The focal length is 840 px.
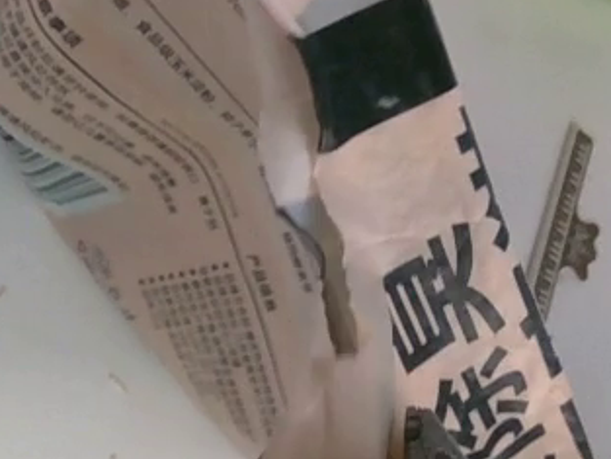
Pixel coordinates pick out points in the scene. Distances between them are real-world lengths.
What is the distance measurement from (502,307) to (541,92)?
0.391 m

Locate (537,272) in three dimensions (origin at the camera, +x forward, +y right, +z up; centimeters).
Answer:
(51.1, 14.4, -2.7)

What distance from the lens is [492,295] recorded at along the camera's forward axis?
153 millimetres

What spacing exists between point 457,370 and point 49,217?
0.172 m

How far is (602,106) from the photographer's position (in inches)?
22.74

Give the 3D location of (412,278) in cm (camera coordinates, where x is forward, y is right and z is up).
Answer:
(14.3, 1.9, -0.9)

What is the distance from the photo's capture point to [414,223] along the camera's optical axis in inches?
5.62

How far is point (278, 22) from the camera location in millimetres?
131

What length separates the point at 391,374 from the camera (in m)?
0.134

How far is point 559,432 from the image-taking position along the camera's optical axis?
16.4cm

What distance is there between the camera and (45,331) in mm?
280

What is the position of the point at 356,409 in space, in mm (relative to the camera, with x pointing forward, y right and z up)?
(124, 8, -27)

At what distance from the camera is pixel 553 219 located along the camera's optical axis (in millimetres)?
524

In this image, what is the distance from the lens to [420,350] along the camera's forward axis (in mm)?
143
